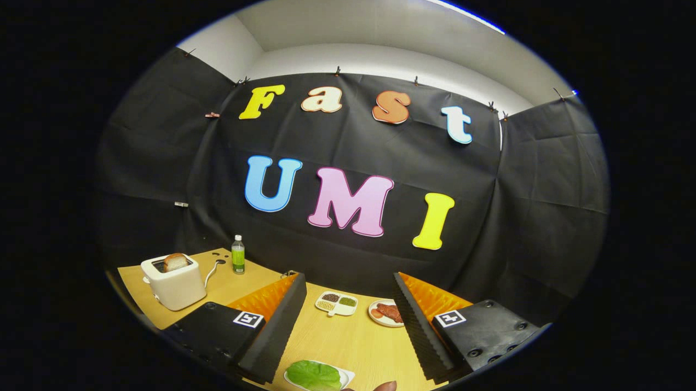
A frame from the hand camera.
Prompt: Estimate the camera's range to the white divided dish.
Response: 22 in.

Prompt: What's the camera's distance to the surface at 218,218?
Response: The depth is 35 in.

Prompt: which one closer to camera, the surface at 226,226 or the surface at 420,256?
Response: The surface at 420,256 is the nearer one.

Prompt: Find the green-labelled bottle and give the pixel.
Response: 238,254

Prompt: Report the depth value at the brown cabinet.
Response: No brown cabinet in view, so I can't say.

